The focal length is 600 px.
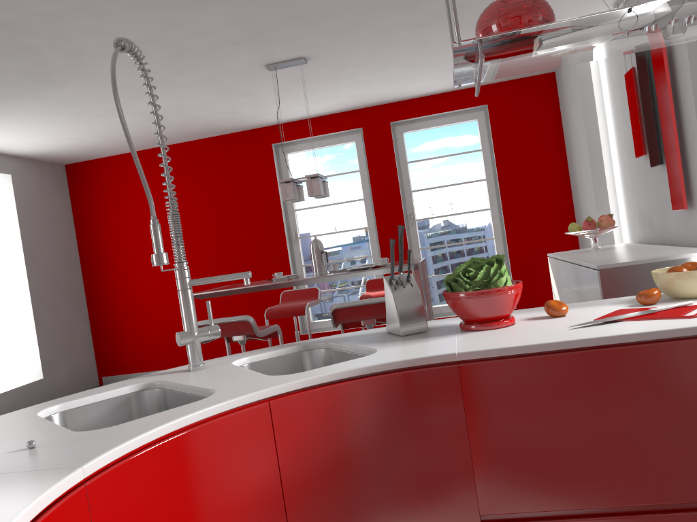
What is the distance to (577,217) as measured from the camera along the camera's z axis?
592cm

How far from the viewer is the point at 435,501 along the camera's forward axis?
145 cm

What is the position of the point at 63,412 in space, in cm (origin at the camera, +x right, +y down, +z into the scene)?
(-72, 38, 152)

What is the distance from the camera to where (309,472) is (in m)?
1.38

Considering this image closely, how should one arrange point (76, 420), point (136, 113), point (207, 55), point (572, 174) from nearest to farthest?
point (76, 420)
point (207, 55)
point (136, 113)
point (572, 174)

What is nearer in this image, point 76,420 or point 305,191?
point 76,420

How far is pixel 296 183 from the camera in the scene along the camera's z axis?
459 centimetres

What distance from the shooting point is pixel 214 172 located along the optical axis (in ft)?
21.9

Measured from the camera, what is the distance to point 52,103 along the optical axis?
4658 mm

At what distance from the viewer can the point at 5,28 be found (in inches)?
128

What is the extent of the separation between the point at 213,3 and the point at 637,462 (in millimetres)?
3032

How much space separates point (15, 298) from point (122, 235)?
1.29 m

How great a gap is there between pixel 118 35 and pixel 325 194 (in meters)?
1.76

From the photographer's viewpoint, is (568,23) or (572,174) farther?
(572,174)

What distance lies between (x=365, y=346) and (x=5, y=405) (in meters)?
5.21

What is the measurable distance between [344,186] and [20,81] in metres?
3.32

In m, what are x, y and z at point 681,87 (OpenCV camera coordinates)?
(1.92, -1.00, 3.47)

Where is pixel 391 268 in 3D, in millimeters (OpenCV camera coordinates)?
(130, 24, 1814)

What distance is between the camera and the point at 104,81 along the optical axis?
433cm

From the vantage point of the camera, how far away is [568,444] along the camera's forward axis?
55.0 inches

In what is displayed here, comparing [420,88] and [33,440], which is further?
[420,88]

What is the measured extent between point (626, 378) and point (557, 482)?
292 millimetres

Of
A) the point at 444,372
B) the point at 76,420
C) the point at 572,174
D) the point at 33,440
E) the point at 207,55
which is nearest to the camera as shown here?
the point at 33,440
